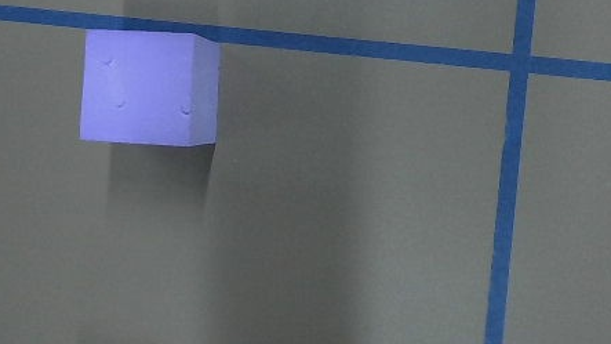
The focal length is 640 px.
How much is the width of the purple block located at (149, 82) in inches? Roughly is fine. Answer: I'd estimate 3 in.
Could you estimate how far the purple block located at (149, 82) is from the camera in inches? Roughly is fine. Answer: It's roughly 13 in from the lens.
